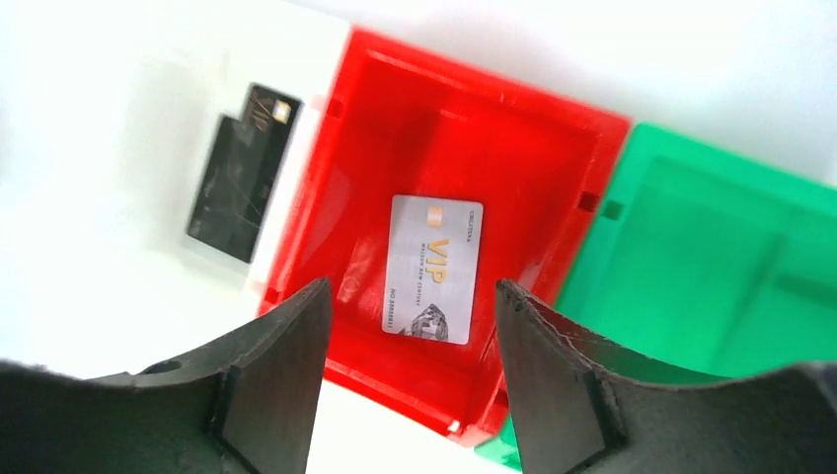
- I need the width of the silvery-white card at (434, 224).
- 5.3 cm
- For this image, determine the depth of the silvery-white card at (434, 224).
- 25.4 cm
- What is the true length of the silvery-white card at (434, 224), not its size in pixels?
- 8.5 cm
